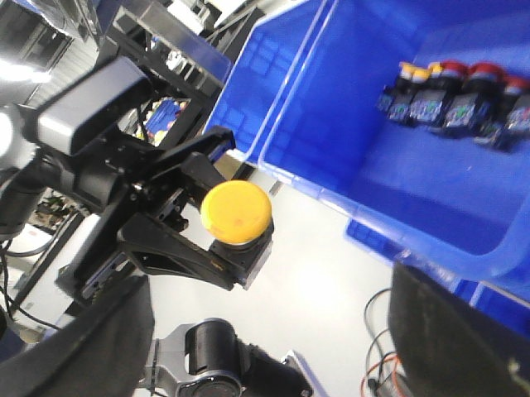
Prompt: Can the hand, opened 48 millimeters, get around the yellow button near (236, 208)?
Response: Yes.

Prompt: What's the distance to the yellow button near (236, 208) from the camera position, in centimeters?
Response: 21.7 centimeters.

